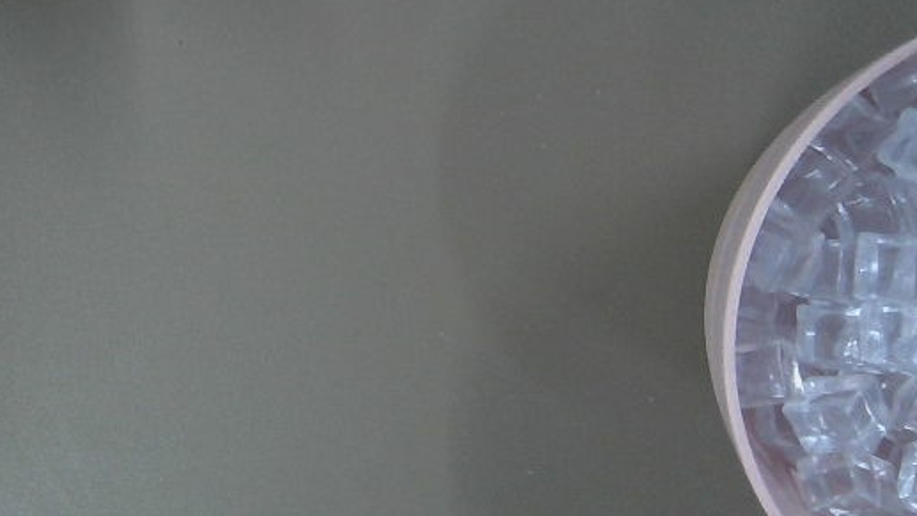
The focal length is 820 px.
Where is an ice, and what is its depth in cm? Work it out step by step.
Position in the image: (848, 488)
Opposite edges: (802, 496), (896, 485)
Size in pixels = √((896 − 802)² + (496 − 485)²) = 95 px
Physical size ≈ 3.4 cm
Depth = focal length × physical size / size in pixels = 820 × 3.4 / 95 = 29.3 cm
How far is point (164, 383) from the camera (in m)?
0.357
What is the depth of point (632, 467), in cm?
34.7
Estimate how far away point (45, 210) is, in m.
0.356
